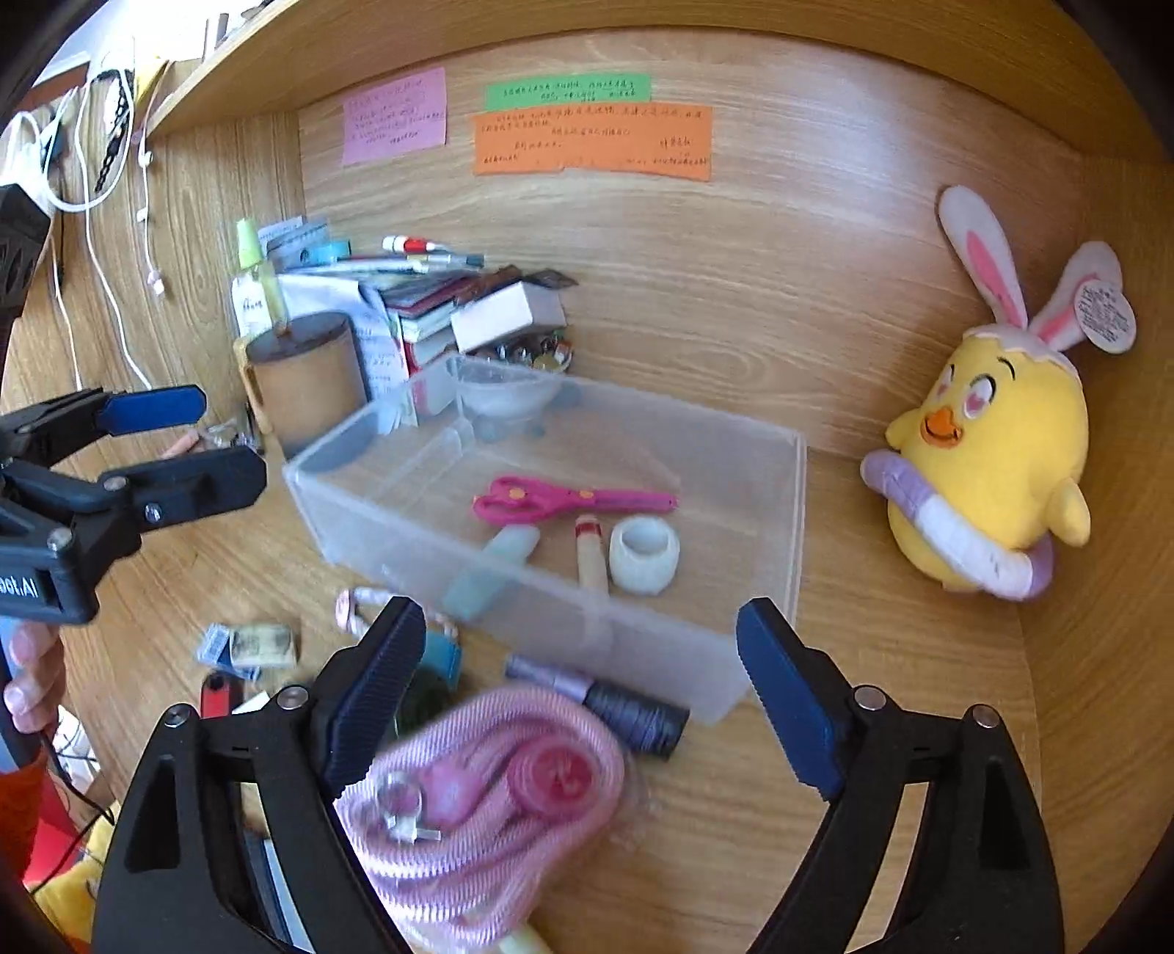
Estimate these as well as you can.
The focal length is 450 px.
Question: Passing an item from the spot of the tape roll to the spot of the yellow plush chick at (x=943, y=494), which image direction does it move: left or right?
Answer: right

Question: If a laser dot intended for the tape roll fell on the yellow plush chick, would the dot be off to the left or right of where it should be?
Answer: right

